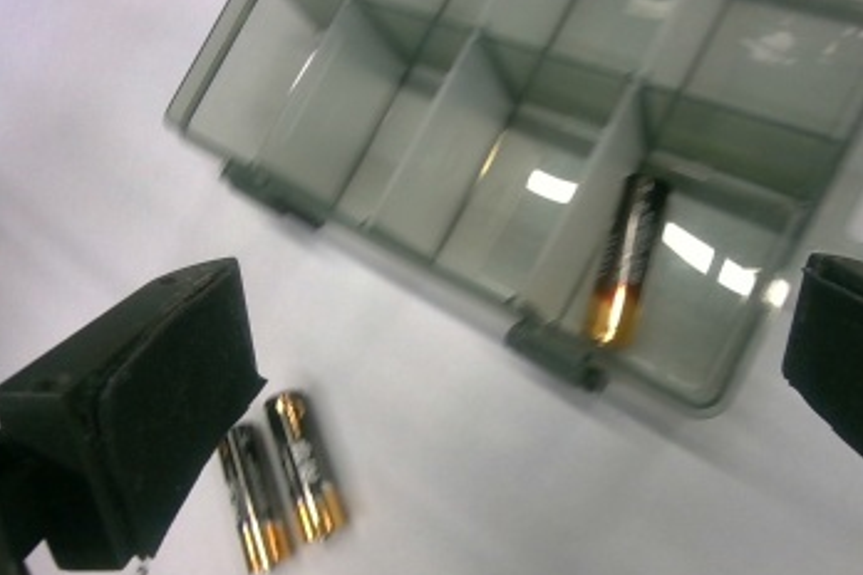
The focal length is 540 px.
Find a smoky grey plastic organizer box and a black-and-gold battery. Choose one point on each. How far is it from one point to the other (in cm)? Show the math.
Smoky grey plastic organizer box: pixel (440, 117), depth ~ 15.2 cm
Black-and-gold battery: pixel (301, 452), depth ~ 17.6 cm
Offset in the image plane ~ 11.2 cm
Depth offset = 17.6 - 15.2 = 2.4 cm
Distance = sqrt(offset in the image plane**2 + depth offset**2) = sqrt(11.2**2 + 2.4**2) = 11.5 cm
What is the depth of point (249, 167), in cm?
17.0
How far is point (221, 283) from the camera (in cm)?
7.7
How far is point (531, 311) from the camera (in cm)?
13.0
